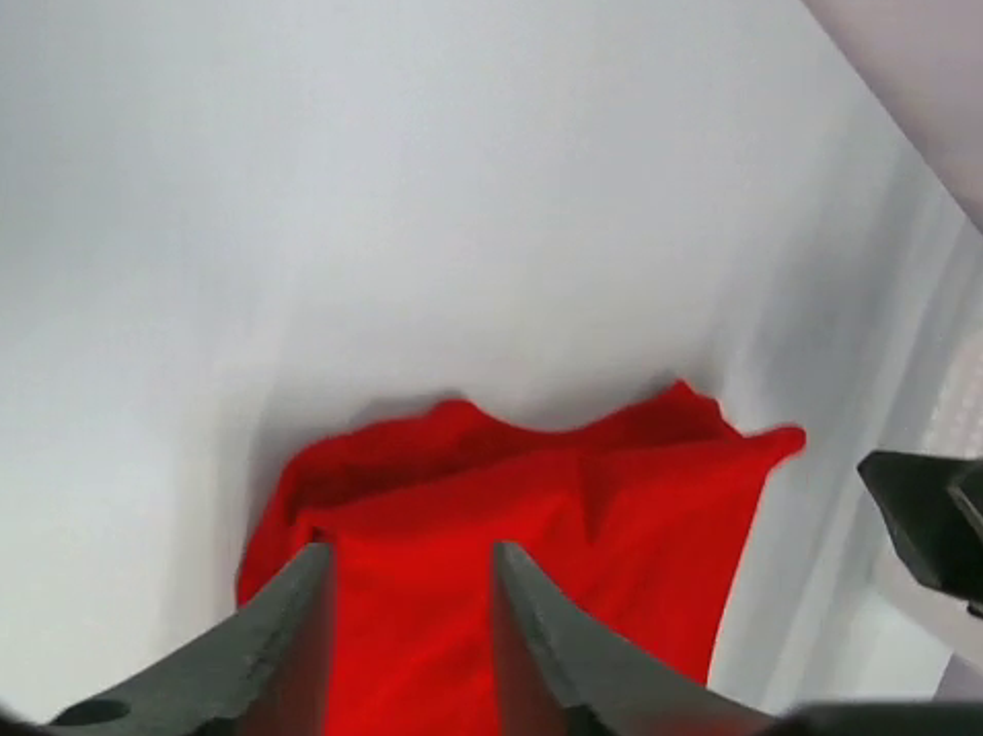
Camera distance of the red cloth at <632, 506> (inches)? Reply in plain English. It's roughly 12.4 inches from the lens.
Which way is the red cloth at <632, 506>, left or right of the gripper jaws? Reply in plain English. Right, as far as I can tell.
